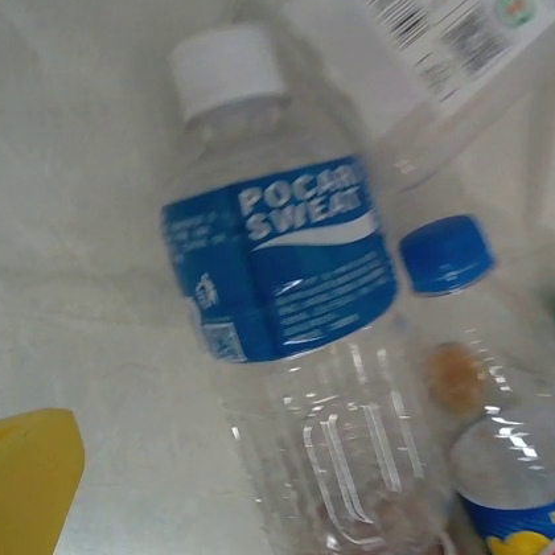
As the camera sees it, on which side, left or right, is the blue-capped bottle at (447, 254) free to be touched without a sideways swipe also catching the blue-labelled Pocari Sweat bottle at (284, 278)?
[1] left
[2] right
2
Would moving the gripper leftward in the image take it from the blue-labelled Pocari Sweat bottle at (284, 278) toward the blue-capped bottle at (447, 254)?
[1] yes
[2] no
2
